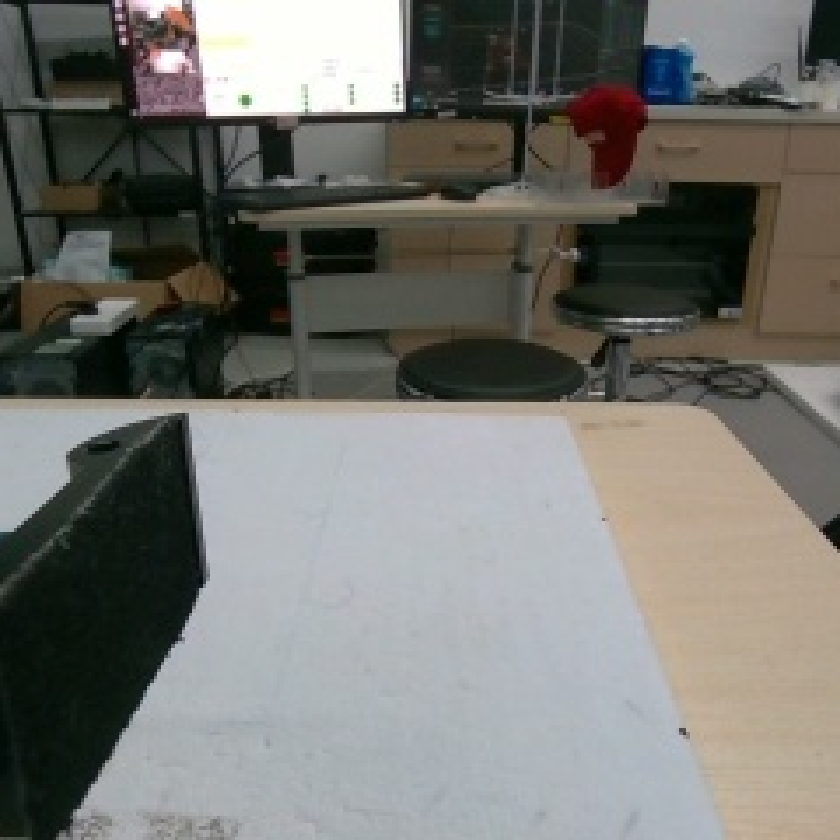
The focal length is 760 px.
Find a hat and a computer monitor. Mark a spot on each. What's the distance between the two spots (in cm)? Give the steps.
Hat: at (610, 113), depth: about 151.9 cm
Computer monitor: at (229, 61), depth: about 164.3 cm
Difference across the image: about 81.7 cm
Depth difference = 164.3 - 151.9 = 12.4 cm
Total distance = sqrt(difference across the image^2 + depth difference^2) = sqrt(81.7^2 + 12.4^2) = 82.6 cm
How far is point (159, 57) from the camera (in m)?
1.624
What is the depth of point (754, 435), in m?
2.149
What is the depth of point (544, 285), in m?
2.578
